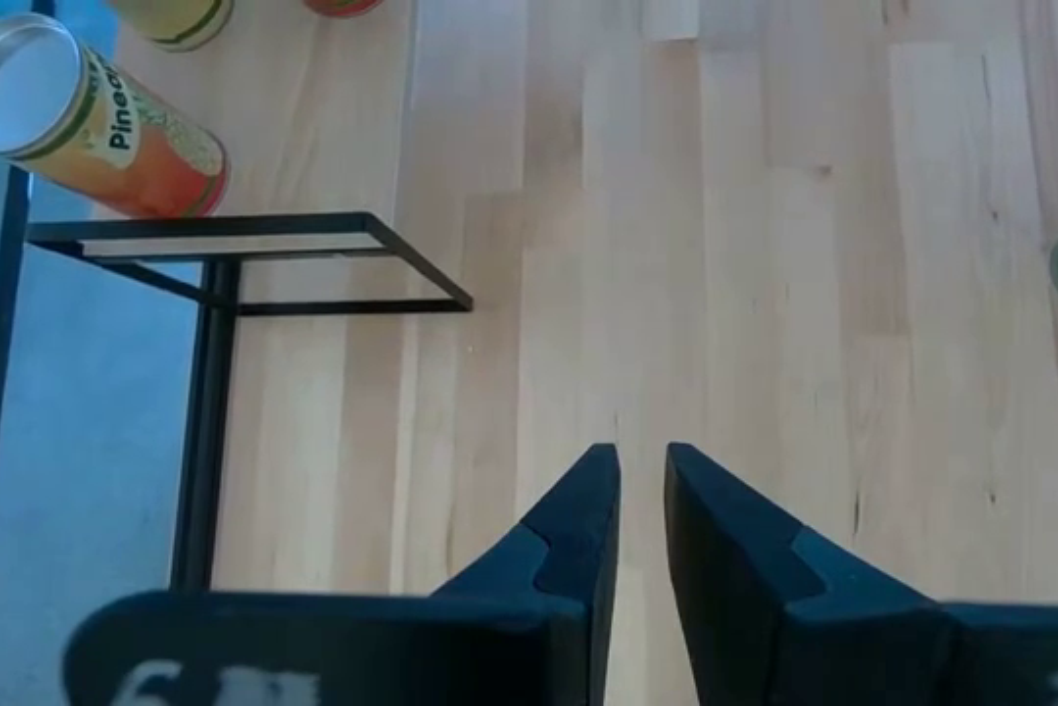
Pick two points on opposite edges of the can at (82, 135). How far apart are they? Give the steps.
Actual size ≈ 6.1 cm
Edge pixels: (61, 184), (112, 67)
Apparent size = √((112 − 61)² + (184 − 67)²) = 128 px
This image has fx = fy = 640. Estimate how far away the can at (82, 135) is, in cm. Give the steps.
Distance from the camera = focal length × actual size ÷ apparent size = 640 × 6.1 ÷ 128 = 30.5 cm
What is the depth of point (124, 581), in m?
1.386
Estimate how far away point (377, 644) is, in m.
0.035
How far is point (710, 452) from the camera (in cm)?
45.3
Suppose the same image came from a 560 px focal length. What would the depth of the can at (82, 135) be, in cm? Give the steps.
Distance from the camera = focal length × actual size ÷ apparent size = 560 × 6.1 ÷ 128 = 26.7 cm
